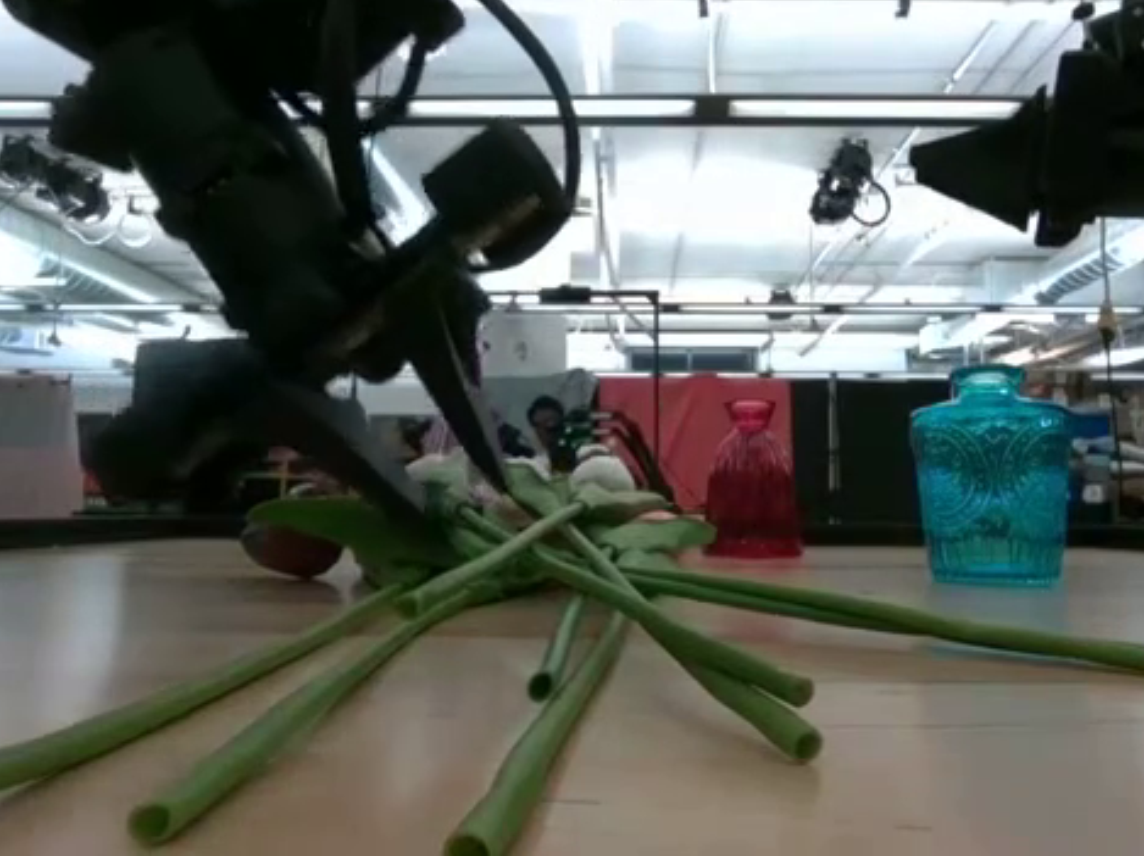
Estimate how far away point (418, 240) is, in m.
0.282
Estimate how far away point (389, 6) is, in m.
0.275
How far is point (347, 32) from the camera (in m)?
0.275
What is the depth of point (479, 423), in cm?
26.7
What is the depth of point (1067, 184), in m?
0.389
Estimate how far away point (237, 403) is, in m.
0.268
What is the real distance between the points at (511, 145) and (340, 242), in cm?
6.4
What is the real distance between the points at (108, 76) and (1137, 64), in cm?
47.4
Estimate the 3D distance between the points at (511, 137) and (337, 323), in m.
0.091
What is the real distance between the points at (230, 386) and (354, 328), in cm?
4.5
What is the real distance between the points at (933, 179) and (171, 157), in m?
0.431
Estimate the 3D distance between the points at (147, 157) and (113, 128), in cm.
2.3
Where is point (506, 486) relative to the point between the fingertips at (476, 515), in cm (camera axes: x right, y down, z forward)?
1.1, -1.1, -0.6
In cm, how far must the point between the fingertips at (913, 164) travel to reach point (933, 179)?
2.2
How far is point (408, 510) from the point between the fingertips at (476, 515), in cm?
2.3
